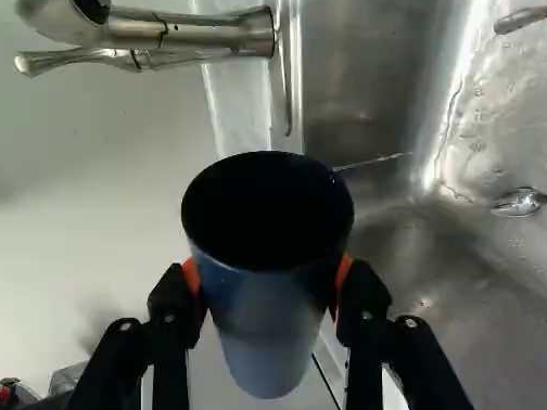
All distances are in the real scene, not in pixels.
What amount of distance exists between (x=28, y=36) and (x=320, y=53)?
0.366m

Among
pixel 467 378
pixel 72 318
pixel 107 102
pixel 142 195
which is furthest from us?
pixel 72 318

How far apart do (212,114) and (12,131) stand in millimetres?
285

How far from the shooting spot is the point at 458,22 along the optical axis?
0.293 m

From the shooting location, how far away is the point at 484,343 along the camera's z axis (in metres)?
0.246

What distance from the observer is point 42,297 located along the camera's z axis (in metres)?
0.501

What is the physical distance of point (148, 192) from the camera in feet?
1.532

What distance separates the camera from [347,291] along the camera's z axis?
0.420ft

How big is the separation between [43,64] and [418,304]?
0.450 meters

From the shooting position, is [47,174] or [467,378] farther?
[47,174]

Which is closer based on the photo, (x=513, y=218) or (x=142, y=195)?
(x=513, y=218)

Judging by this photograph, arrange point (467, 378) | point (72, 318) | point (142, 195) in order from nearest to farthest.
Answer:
point (467, 378)
point (142, 195)
point (72, 318)

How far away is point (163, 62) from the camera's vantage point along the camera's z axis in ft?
0.930

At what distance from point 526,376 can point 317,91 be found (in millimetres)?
342

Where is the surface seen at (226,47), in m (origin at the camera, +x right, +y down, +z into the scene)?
(-0.052, -0.174, 0.285)

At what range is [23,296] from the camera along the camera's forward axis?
48.6 centimetres

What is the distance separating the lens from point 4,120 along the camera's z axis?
345 millimetres

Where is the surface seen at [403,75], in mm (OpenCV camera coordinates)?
(161, -162, 328)

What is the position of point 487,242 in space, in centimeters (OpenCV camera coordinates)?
(26.4, 4.6, 32.5)

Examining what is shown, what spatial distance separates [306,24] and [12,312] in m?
0.728

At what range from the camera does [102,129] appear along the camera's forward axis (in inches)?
15.47

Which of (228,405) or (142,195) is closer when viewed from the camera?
(228,405)

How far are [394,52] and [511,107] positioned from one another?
14.1cm
